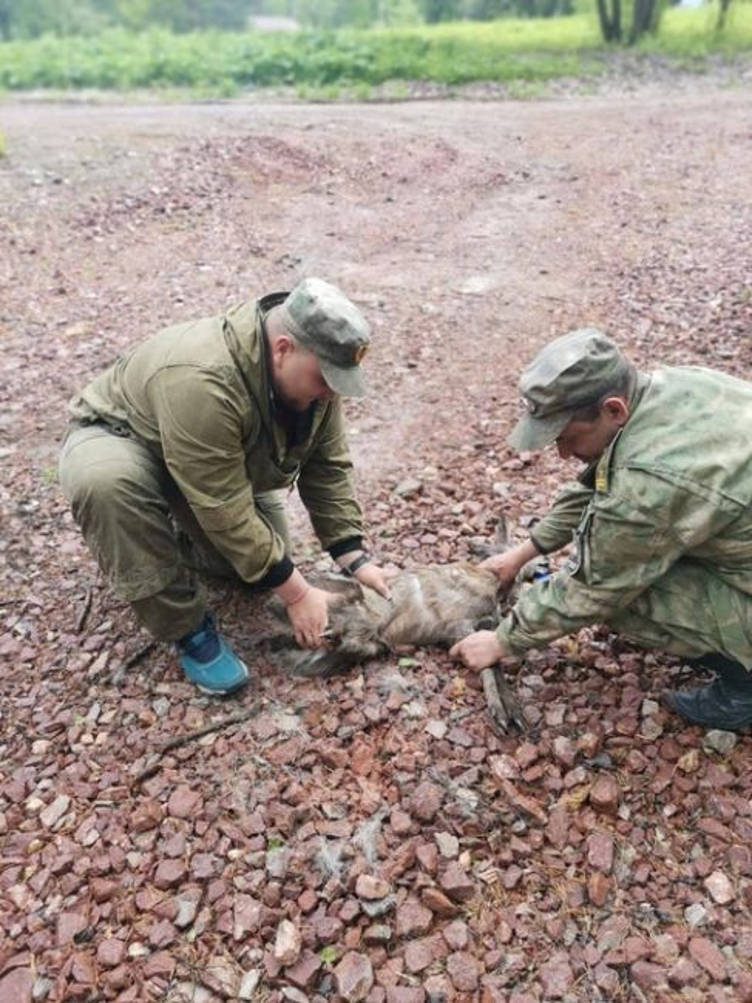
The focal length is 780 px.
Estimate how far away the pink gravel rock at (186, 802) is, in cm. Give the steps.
Opposite edges: (167, 802), (201, 802)
Real size ≈ 12.5 cm
Apparent size = 201 − 167 = 34 px
Distance = focal length × real size ÷ apparent size = 780 × 12.5 ÷ 34 = 286.8 cm
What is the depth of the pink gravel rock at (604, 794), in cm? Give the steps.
Opposite edges: (605, 775), (605, 813)
Real size ≈ 13.4 cm
Apparent size = 813 − 775 = 38 px
Distance = focal length × real size ÷ apparent size = 780 × 13.4 ÷ 38 = 275.1 cm
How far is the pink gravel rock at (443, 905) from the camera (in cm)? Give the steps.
Opposite edges: (422, 889), (454, 917)
Real size ≈ 13.4 cm
Apparent size = √((454 − 422)² + (917 − 889)²) = 43 px
Distance = focal length × real size ÷ apparent size = 780 × 13.4 ÷ 43 = 243.1 cm
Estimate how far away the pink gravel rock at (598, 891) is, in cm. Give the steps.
Opposite edges: (598, 871), (598, 907)
Real size ≈ 11.5 cm
Apparent size = 907 − 871 = 36 px
Distance = focal length × real size ÷ apparent size = 780 × 11.5 ÷ 36 = 249.2 cm
